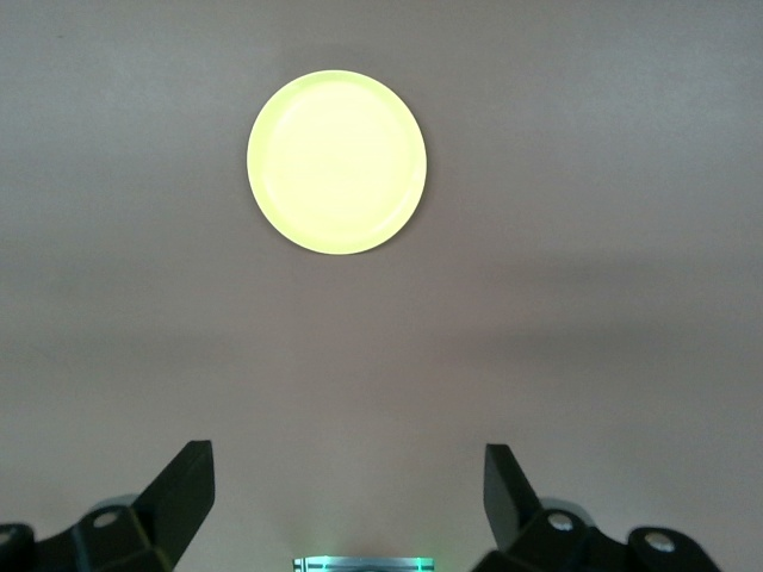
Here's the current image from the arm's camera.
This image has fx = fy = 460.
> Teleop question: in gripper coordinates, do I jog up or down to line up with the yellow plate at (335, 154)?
Up.
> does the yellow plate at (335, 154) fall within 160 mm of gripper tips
No.
